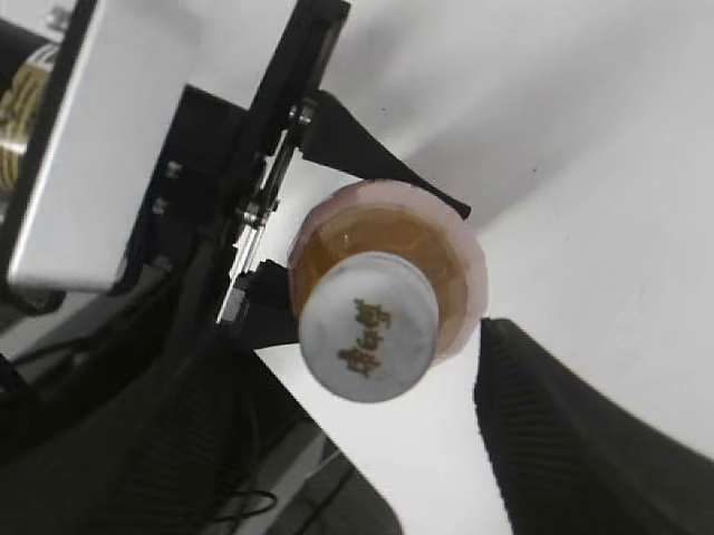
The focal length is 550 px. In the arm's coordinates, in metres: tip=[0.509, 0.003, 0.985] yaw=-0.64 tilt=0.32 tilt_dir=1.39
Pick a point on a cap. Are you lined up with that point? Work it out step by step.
Cap: pixel (368, 328)
Where the gripper would land: (354, 361)
Gap right in the image ≈ 0.004 m
Gap up in the image ≈ 0.011 m
Image right, in the arm's axes = (cos(yaw), sin(yaw)) = (cos(-0.64), sin(-0.64)) = (0.802, -0.597)
Image up, in the arm's axes = (-sin(yaw), cos(yaw)) = (0.597, 0.802)
Move = gap right * image right + gap up * image up = 0.004 * (0.802, -0.597) + 0.011 * (0.597, 0.802) = (0.010, 0.006) m
New position = tip + move = (0.509, 0.003) + (0.010, 0.006) = (0.519, 0.009) m
Distance to move = sqrt(0.010^2 + 0.006^2) = 0.012 m
Lined up (within 0.02 m)? 0.012 < 0.02, so yes
